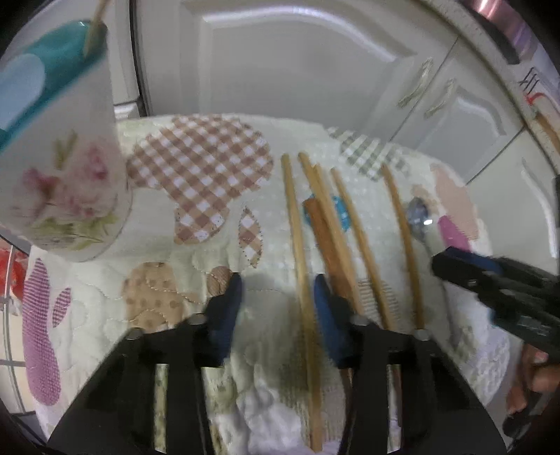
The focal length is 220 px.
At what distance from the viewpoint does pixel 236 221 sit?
0.493 feet

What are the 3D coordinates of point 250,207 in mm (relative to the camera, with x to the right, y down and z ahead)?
(-19, -16, 157)

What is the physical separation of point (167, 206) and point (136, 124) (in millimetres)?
121

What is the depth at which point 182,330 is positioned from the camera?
0.070 m

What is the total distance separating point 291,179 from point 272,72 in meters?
0.179

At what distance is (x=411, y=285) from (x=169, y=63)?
0.369 meters

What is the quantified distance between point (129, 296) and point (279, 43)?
0.993ft

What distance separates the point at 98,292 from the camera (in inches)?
4.14

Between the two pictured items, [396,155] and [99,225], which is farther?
[396,155]

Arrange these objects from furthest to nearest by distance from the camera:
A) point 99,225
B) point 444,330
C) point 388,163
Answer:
point 388,163, point 444,330, point 99,225

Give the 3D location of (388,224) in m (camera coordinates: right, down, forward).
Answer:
(0.103, -0.004, 0.180)

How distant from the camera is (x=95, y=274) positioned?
0.360 ft

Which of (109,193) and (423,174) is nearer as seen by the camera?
(109,193)

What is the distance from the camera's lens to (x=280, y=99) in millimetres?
278

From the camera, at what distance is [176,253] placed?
13.1cm

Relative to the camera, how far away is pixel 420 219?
184 mm

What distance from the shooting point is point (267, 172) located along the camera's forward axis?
175 millimetres

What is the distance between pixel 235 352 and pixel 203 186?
120 mm

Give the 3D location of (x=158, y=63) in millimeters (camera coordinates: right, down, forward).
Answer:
(-155, -215, 186)

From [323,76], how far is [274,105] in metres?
0.086

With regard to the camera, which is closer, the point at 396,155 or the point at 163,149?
the point at 163,149

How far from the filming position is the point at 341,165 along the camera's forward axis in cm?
19.9

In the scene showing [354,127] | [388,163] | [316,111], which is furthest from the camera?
[354,127]
